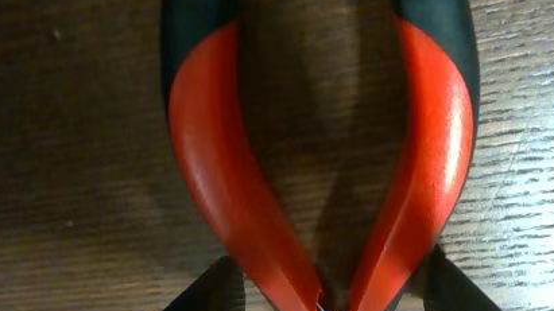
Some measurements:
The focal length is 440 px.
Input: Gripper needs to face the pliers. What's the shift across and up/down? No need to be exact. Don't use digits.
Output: Left two centimetres, up six centimetres.
